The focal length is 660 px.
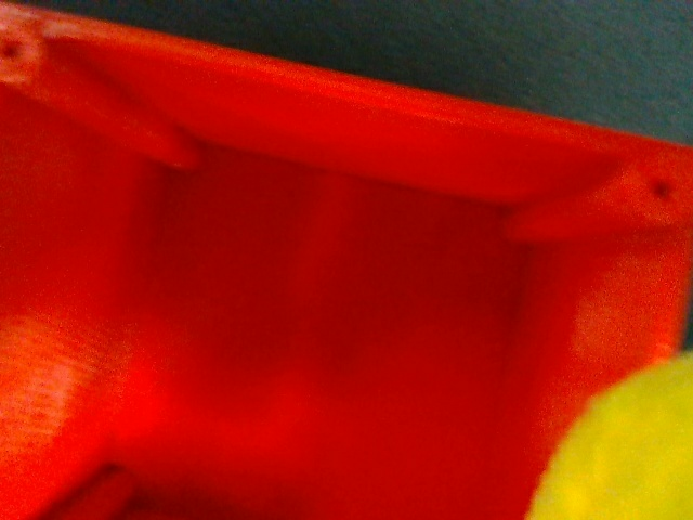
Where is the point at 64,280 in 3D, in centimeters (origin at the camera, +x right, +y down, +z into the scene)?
(-5.4, 0.4, 12.5)

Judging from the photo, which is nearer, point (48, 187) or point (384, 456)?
point (48, 187)

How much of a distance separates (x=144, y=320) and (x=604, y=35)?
0.450 ft

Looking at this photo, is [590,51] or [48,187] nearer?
[48,187]

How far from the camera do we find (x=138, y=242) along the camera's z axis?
157 mm

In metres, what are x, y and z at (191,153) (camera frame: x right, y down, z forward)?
(-0.037, -0.026, 0.158)

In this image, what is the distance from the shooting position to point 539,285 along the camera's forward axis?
15.1 centimetres

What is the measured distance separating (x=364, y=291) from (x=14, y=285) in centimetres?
8.3

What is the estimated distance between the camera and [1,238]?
0.339 ft

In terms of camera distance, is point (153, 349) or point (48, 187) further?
point (153, 349)

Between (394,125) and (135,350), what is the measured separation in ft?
0.332

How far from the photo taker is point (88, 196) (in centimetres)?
12.7

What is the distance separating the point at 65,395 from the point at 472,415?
9.5 centimetres

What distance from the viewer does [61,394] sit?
13.5 centimetres

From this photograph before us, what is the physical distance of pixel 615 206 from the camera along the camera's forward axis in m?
0.092

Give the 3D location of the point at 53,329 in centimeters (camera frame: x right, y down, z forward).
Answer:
(-5.6, 1.3, 12.6)

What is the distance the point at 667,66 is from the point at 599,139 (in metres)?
0.097

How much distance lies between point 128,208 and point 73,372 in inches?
1.45

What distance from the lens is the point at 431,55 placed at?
16.9 cm

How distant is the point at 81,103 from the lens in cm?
10.3

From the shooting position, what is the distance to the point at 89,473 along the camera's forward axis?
15.7 cm
